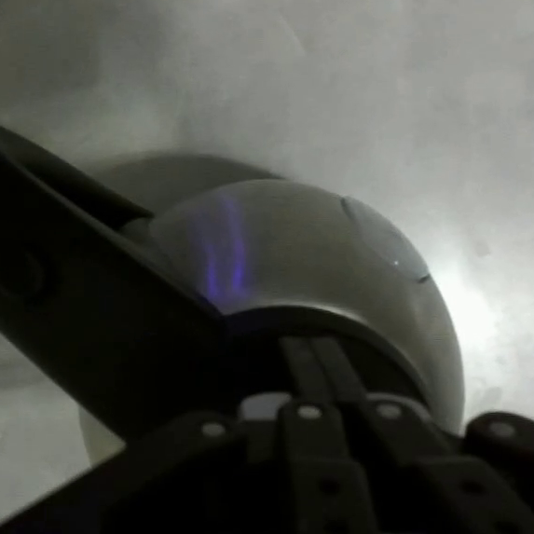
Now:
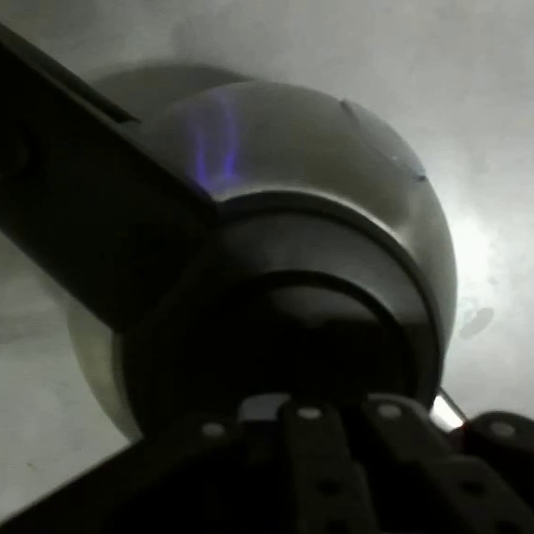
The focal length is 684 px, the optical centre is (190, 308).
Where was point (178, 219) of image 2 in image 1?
[190, 342]
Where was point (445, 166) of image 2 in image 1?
[446, 249]
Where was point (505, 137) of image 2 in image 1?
[504, 220]
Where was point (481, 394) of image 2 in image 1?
hidden
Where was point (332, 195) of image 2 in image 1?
[338, 312]
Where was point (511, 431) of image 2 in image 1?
on the gripper
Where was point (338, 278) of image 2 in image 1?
hidden
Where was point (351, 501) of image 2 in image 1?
on the gripper
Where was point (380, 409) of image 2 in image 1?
on the gripper
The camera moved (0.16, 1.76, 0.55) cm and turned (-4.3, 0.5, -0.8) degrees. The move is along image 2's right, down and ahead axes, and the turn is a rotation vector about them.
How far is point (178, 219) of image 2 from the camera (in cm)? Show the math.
In image 1: (190, 342)
Lens distortion: small
Corrected for the turn = (190, 342) rotated by (4.3, -0.5, 0.8) degrees = (184, 291)
Disparity in y = 291 - 219 = 72 px
Pixels from centre = 291 - 308 = -17 px
Depth = (focal length × move down - pixels from centre × move ahead) / disparity = (684 × 1.76 - (-17) × 0.55) / 72 = (1203.84 - (-9.35)) / 72 = 1213.19 / 72 = 16.8 cm
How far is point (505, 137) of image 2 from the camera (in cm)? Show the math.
In image 1: (504, 220)
Lens distortion: small
Corrected for the turn = (504, 220) rotated by (4.3, -0.5, 0.8) degrees = (502, 172)
Disparity in y = 172 - 137 = 35 px
Pixels from centre = 172 - 308 = -136 px
Depth = (focal length × move down - pixels from centre × move ahead) / disparity = (684 × 1.76 - (-136) × 0.55) / 35 = (1203.84 - (-74.8)) / 35 = 1278.64 / 35 = 36.5 cm
